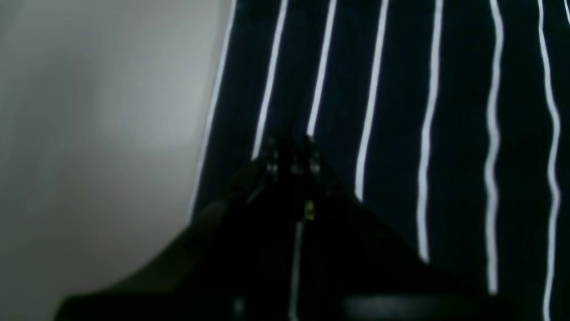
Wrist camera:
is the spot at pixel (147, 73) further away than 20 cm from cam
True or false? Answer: False.
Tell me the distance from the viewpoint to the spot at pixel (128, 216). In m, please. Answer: 0.112 m.
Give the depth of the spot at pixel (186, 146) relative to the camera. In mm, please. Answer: 115 mm.
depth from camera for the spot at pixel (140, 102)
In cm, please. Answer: 11.9 cm.
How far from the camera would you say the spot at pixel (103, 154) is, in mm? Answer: 118 mm.
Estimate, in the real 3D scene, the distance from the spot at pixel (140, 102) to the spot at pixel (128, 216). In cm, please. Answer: 5.5 cm.
